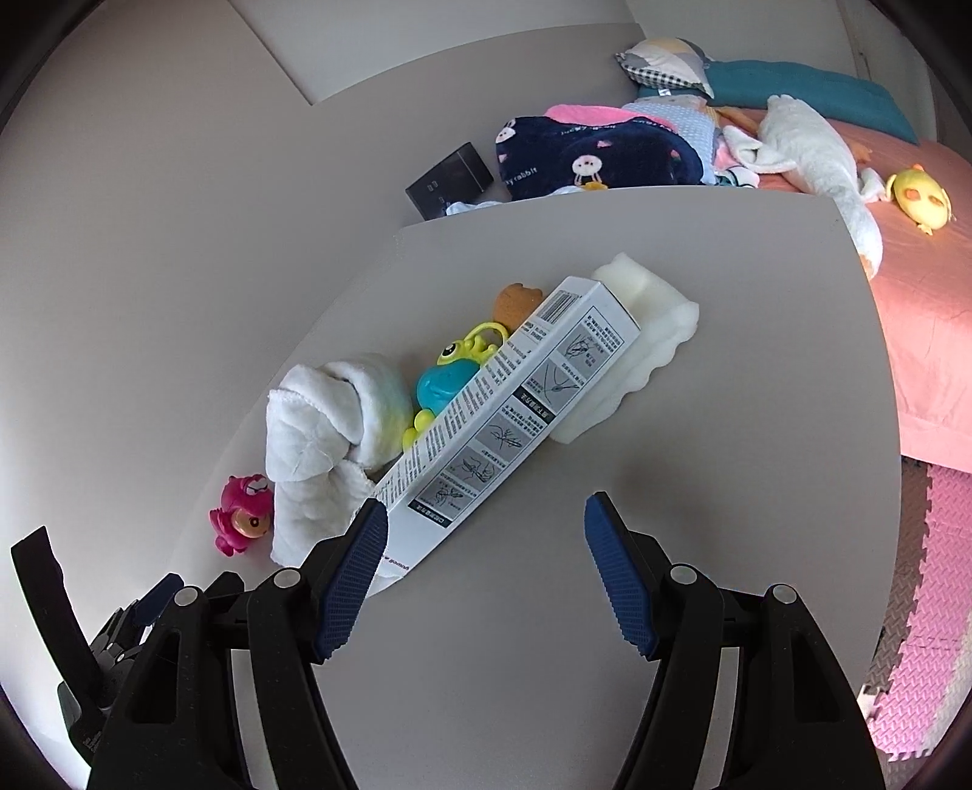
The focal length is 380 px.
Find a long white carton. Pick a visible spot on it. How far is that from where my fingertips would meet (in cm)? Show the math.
Where the fingertips would meet: at (489, 511), depth ≈ 12.9 cm
Long white carton: at (578, 333), depth ≈ 11.9 cm
Forward = object depth − fingertip depth = 11.9 − 12.9 = -1.0 cm
Right of the fingertips ≈ 2.9 cm
Down from the fingertips ≈ -6.1 cm
Straight-line distance = √(forward² + right² + down²) = √((-1.0)² + 2.9² + (-6.1)²) = 6.8 cm
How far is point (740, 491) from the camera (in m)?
0.112
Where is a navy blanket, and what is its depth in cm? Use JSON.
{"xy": [545, 155], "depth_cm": 44.5}
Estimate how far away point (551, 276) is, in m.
0.234
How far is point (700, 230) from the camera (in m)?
0.197
